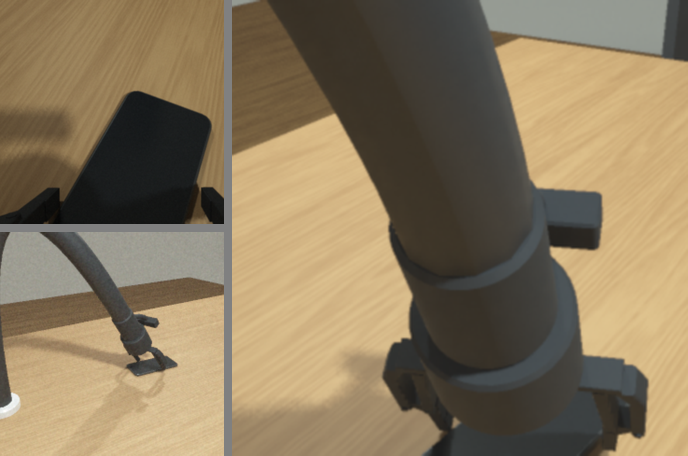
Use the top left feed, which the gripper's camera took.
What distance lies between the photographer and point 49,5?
272 mm

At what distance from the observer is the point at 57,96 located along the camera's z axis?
19.7 cm

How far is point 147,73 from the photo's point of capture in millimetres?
203

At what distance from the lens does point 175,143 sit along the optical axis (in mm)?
154

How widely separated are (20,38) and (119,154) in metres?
0.17

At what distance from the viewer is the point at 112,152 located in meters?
0.15

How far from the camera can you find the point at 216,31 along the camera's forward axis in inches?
8.98

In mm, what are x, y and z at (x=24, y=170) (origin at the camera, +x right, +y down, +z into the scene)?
(-63, 43, 164)

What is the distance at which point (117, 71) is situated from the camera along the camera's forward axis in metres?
0.21

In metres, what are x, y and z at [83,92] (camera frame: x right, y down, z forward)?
(-0.025, -0.018, 0.197)

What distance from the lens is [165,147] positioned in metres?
0.15

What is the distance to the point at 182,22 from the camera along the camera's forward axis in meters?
0.24

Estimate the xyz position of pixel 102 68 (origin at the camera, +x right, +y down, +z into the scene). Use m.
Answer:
(-0.009, -0.044, 0.211)
